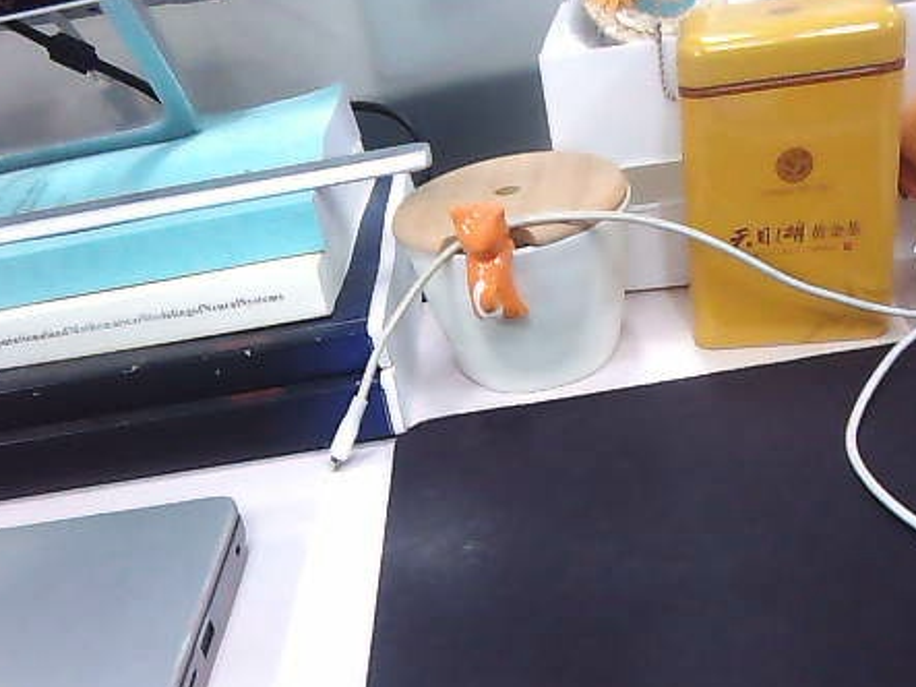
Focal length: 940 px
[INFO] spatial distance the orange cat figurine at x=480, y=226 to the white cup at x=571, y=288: 2.1 inches
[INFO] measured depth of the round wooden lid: 16.4 inches
